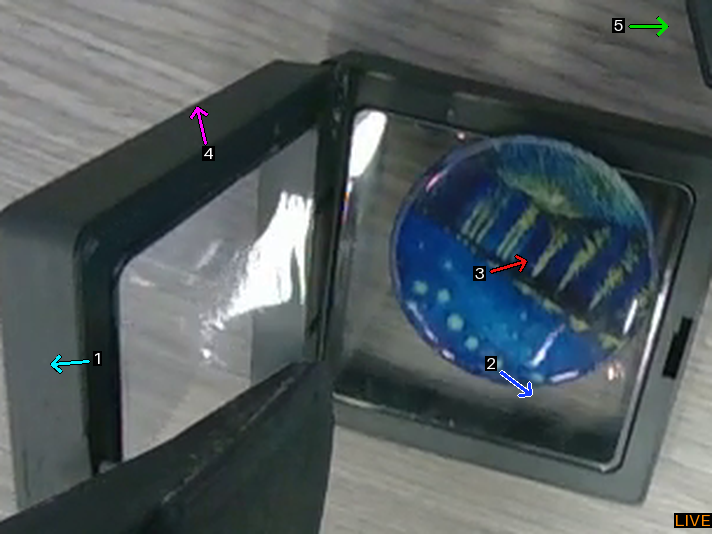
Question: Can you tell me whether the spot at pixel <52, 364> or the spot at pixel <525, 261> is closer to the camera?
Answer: The spot at pixel <52, 364>

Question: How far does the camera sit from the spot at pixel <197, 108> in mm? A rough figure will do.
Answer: About 142 mm

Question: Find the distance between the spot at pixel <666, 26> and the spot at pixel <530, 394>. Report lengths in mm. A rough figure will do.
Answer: About 71 mm

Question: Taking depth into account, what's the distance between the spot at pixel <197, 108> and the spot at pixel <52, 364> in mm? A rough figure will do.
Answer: About 44 mm

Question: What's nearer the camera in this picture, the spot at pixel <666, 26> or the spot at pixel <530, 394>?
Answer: The spot at pixel <666, 26>

